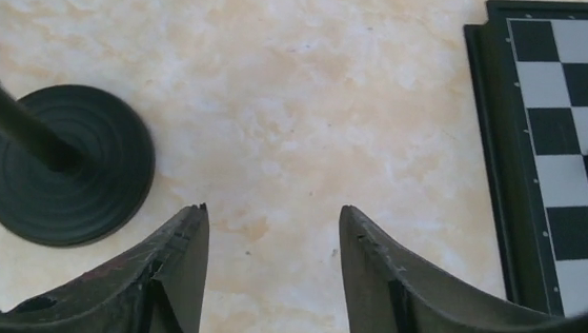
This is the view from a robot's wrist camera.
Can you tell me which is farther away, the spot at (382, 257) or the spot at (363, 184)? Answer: spot at (363, 184)
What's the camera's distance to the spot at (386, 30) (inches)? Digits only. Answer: 15
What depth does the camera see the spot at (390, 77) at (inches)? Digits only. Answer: 14
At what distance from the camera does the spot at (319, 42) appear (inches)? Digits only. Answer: 14
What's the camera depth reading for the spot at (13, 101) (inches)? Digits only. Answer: 8
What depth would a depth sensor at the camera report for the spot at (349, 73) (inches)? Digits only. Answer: 14
